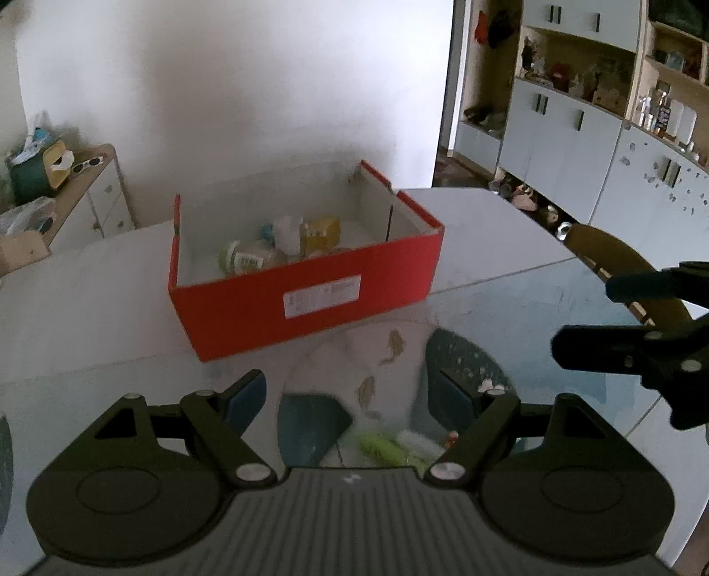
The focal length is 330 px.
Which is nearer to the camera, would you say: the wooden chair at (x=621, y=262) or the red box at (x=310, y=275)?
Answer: The red box
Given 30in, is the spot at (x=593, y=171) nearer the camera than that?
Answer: Nope
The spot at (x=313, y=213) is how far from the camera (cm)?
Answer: 49cm
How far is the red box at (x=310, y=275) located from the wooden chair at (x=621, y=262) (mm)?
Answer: 601mm
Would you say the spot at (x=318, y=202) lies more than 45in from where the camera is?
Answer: Nope
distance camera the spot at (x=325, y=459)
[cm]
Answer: 25cm
